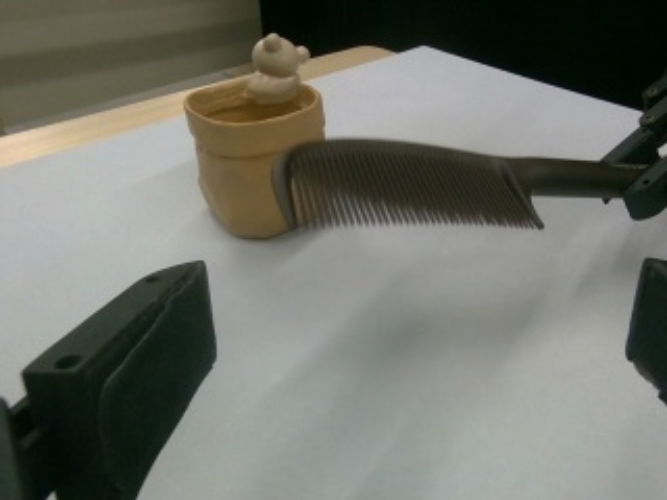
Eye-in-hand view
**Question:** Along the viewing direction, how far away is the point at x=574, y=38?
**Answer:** ~979 mm

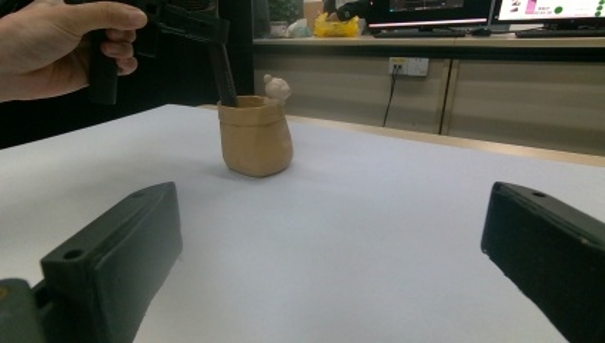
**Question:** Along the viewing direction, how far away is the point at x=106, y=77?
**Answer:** ~301 mm

